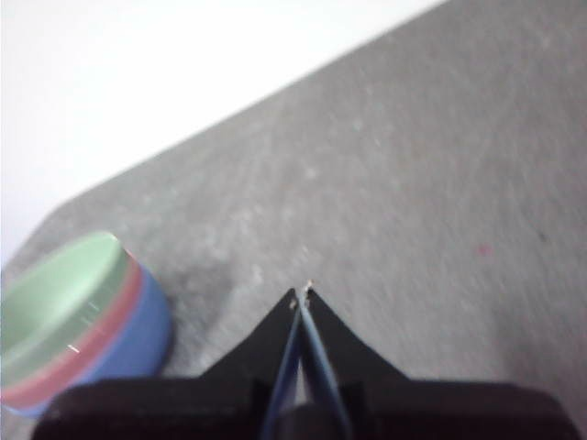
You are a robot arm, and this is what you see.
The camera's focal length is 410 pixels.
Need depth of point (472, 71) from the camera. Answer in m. Somewhere near 0.466 m.
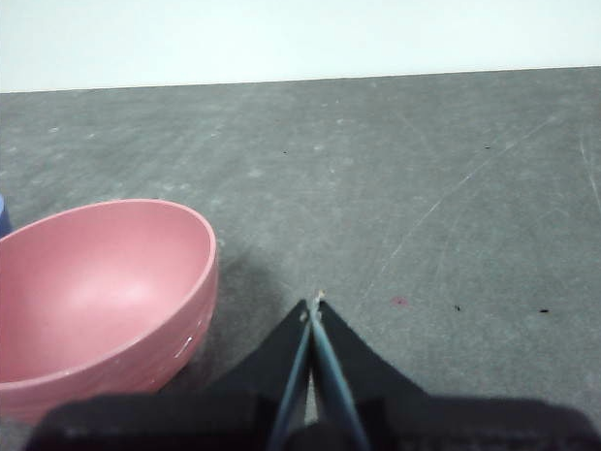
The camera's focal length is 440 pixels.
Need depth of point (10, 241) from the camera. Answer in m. Somewhere near 0.278 m.
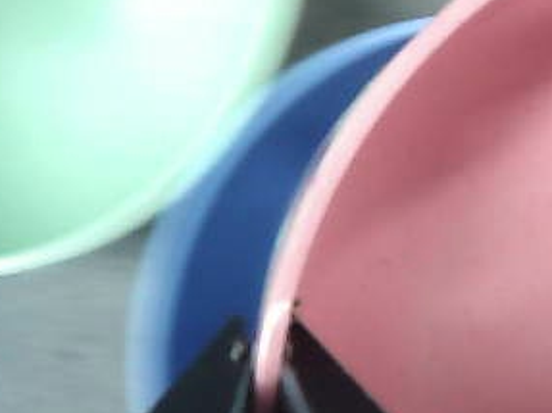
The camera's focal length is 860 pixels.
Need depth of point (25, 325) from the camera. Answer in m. Somewhere near 0.263 m.
